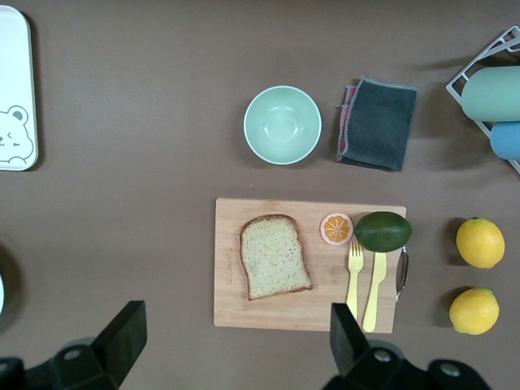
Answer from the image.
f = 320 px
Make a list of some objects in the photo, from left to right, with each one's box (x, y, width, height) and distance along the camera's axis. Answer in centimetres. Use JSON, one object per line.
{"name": "white bear tray", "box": [0, 6, 38, 165], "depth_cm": 54.6}
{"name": "wooden cutting board", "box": [214, 198, 191, 135], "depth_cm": 55.4}
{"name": "bread slice", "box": [240, 214, 73, 87], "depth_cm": 55.5}
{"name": "mint green bowl", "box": [244, 85, 78, 80], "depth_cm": 52.1}
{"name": "orange slice", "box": [320, 213, 33, 32], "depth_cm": 54.0}
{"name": "folded dark cloth", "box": [337, 77, 80, 94], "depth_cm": 51.3}
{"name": "yellow fork", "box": [346, 241, 17, 78], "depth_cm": 54.4}
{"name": "green avocado", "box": [353, 211, 59, 42], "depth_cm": 48.8}
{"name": "yellow knife", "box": [363, 253, 24, 79], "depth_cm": 55.1}
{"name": "yellow lemon", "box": [449, 288, 51, 47], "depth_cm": 52.2}
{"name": "yellow lemon", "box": [456, 217, 49, 51], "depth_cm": 50.6}

